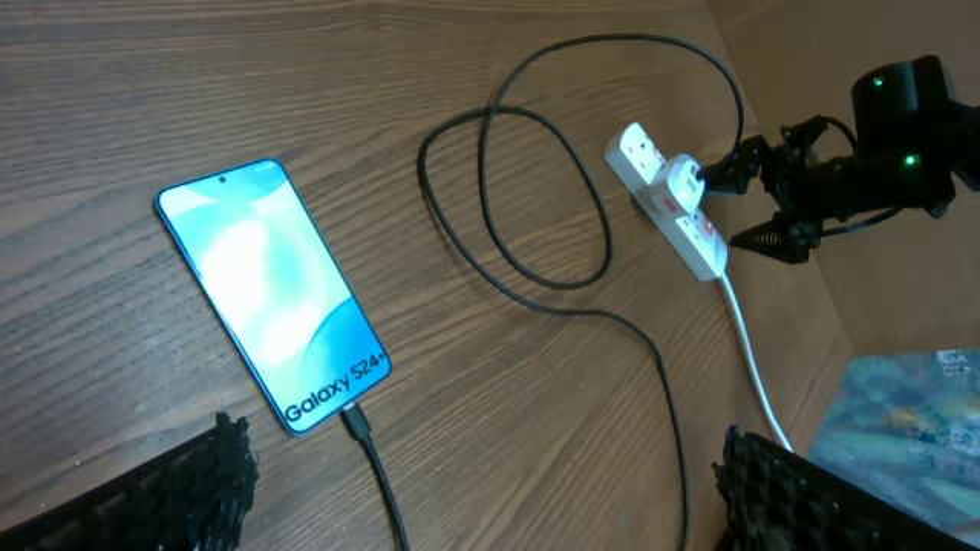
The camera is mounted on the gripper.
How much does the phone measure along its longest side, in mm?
156
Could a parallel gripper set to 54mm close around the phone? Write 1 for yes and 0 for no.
0
